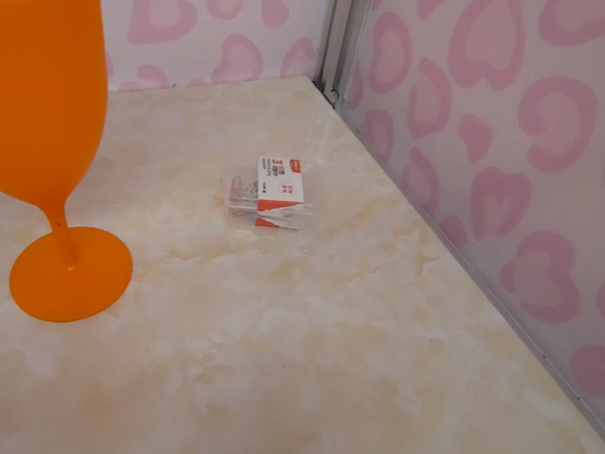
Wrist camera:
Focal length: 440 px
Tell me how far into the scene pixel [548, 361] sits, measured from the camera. Depth: 0.347 m.
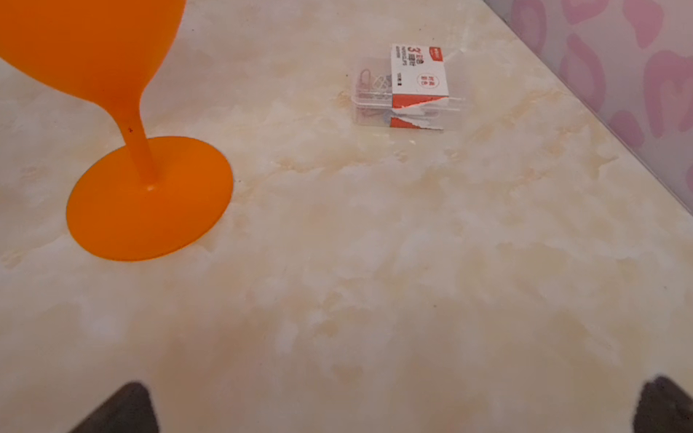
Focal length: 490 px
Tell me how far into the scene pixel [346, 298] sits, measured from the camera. Depth: 0.218 m.
